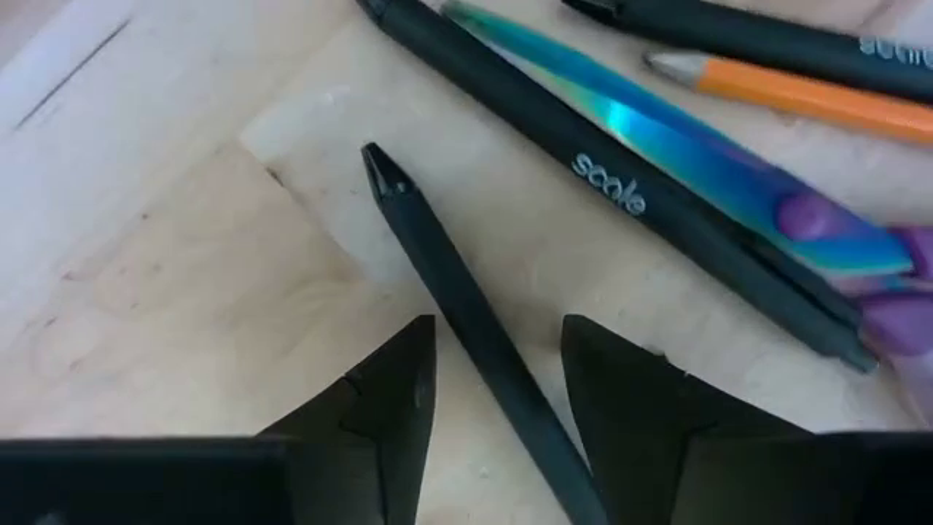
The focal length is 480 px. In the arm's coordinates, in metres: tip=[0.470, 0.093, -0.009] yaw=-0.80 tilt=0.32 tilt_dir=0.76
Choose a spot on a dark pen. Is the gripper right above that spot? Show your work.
Dark pen: pixel (436, 270)
Where the gripper would land: (510, 343)
Gap right in the image ≈ -0.016 m
Gap up in the image ≈ 0.017 m
Image right, in the arm's axes = (cos(yaw), sin(yaw)) = (cos(-0.80), sin(-0.80)) = (0.697, -0.717)
Image up, in the arm's axes = (-sin(yaw), cos(yaw)) = (0.717, 0.697)
Move = gap right × image right + gap up × image up = -0.016 × (0.697, -0.717) + 0.017 × (0.717, 0.697) = (0.001, 0.023) m
New position = tip + move = (0.470, 0.093) + (0.001, 0.023) = (0.471, 0.116) m
Distance to move = √(0.001² + 0.023²) = 0.023 m
Lined up (within 0.02 m)? 0.023 ≥ 0.02, so no
